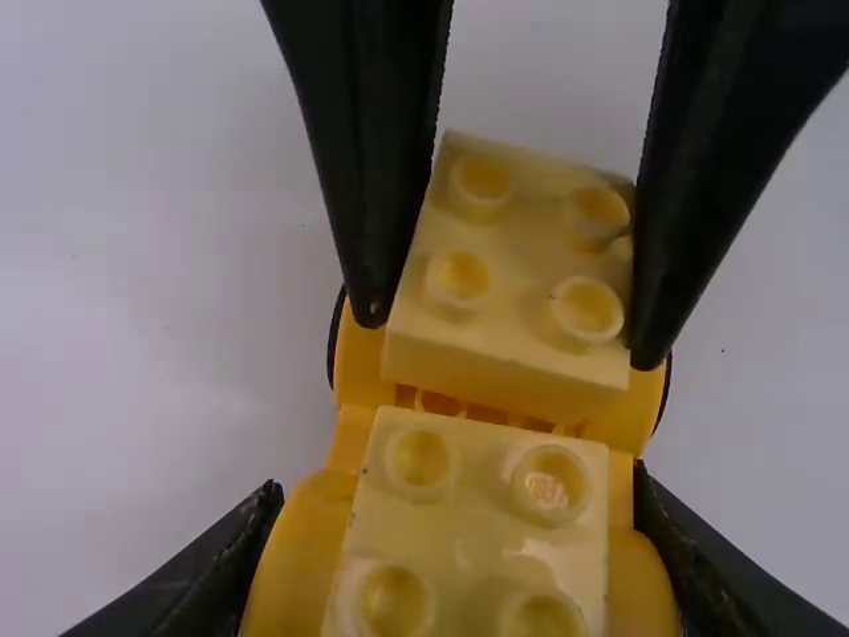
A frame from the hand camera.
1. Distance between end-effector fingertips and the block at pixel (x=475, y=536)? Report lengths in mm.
36
